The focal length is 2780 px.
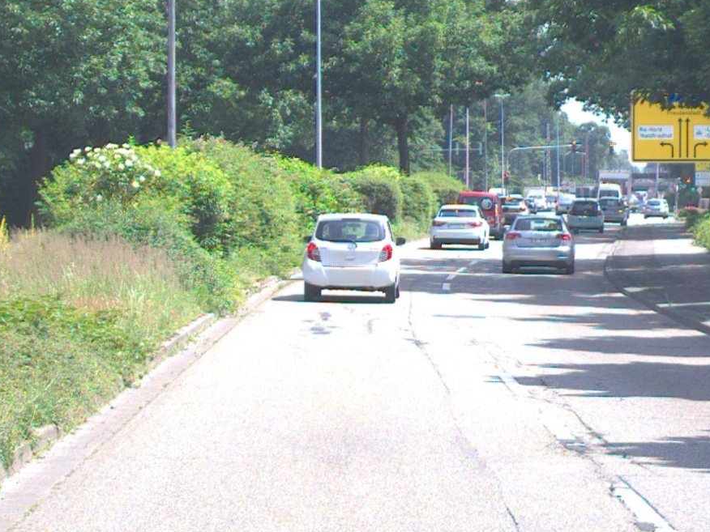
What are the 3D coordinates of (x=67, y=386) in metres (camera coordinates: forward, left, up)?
(20.27, 2.09, -0.87)

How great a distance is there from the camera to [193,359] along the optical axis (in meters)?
29.3

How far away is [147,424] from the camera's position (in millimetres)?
20665

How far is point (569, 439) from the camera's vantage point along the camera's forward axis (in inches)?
798

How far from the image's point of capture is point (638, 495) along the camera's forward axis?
1604cm

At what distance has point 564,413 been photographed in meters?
23.2

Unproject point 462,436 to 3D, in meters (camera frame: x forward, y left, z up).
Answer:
(20.31, -0.79, -1.24)

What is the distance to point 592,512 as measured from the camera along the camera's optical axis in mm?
15101

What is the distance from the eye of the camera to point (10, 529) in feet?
45.2

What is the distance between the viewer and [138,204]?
132 feet

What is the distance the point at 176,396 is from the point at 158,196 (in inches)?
794

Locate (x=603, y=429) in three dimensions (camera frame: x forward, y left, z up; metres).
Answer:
(21.31, -1.91, -1.25)

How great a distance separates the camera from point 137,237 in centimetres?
3953
